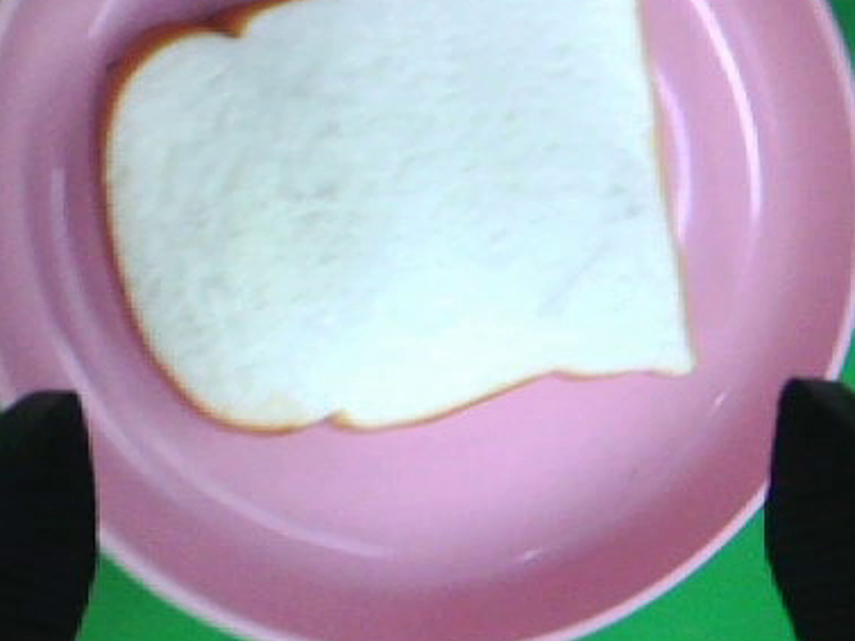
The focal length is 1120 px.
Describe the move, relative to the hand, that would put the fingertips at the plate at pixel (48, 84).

To land the fingertips on the plate, translate the gripper 0.076 m left, 0.007 m up and 0.122 m forward.

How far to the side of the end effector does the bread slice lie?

The lateral shift required before the jaws line up with the bread slice is 0.004 m left.

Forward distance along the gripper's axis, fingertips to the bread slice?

Only counting the approach direction, the bread slice is forward of the fingertip plane by 0.125 m.

